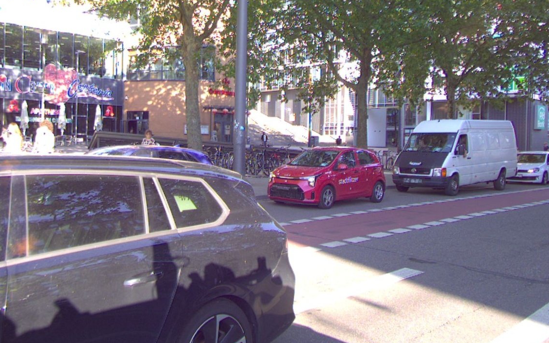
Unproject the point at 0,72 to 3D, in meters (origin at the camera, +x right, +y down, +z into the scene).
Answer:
(-22.23, -7.74, 35.98)

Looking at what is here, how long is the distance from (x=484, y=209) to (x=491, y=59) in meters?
27.5

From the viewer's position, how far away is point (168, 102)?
43.8 m

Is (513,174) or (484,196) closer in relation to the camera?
(484,196)

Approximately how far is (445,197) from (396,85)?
22.8 meters

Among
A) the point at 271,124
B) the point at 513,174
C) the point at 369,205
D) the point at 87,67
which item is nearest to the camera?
the point at 369,205

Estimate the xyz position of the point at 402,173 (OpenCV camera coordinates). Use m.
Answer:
(4.13, 0.03, 16.96)

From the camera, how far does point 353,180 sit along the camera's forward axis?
12.7 meters

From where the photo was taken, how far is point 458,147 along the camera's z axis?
16699mm

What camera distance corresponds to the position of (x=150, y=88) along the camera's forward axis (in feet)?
143

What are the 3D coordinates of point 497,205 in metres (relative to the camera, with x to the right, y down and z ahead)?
(5.46, 0.79, 13.23)

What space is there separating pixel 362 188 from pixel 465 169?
5.56m

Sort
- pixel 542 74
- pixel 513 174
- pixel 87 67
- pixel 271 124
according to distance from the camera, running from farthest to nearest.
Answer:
pixel 271 124 → pixel 87 67 → pixel 542 74 → pixel 513 174

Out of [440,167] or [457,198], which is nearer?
[457,198]

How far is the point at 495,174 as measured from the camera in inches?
743

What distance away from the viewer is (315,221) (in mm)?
9827

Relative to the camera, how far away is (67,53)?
162 ft

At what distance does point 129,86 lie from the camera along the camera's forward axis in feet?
145

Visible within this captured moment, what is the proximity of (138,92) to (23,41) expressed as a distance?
13.5 meters

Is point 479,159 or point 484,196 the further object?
point 479,159

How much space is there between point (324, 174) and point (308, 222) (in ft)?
8.88

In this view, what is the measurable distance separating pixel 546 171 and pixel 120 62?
35.6 m

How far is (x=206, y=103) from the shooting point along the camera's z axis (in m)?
44.5
